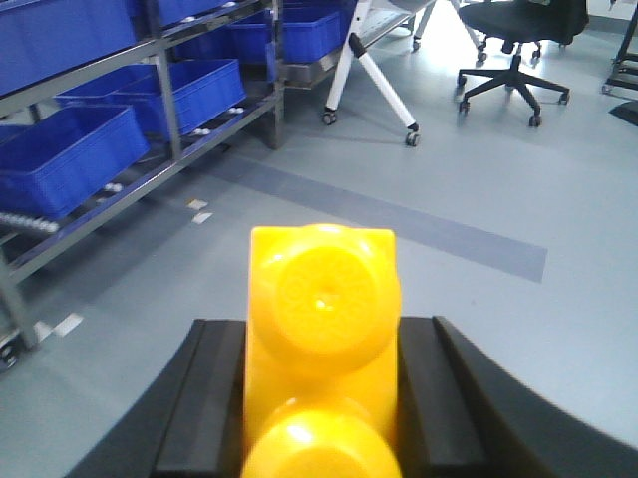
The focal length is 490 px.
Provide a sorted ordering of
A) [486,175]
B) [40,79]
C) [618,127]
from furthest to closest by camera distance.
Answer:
[618,127] → [486,175] → [40,79]

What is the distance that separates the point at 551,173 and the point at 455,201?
0.54 meters

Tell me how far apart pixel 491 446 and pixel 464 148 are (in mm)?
2425

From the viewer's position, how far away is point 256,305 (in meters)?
0.09

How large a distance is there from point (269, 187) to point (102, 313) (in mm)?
833

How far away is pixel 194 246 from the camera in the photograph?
1736 mm

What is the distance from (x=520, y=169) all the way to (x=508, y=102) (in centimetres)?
78.2

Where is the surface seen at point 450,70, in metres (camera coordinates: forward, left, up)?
(3.219, -0.853, 0.994)

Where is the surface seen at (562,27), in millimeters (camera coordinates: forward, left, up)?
(2412, -1182, 950)

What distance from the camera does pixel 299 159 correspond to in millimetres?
2245

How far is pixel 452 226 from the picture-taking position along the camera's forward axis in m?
1.87

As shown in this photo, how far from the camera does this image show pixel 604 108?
2.81 meters

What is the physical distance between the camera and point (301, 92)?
9.369 feet

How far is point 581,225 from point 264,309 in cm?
208.2

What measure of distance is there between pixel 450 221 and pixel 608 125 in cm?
134.9

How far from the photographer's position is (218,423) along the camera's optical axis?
3.24 inches

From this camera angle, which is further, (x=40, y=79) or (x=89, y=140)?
(x=89, y=140)

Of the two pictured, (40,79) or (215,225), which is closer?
(40,79)

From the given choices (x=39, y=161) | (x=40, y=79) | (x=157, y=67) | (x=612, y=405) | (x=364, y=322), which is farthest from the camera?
(x=39, y=161)

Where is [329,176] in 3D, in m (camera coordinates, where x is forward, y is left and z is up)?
(2.136, -0.048, 0.201)

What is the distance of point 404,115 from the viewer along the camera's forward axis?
7.601ft

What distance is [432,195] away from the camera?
2.04 m

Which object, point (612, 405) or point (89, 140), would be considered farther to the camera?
point (89, 140)
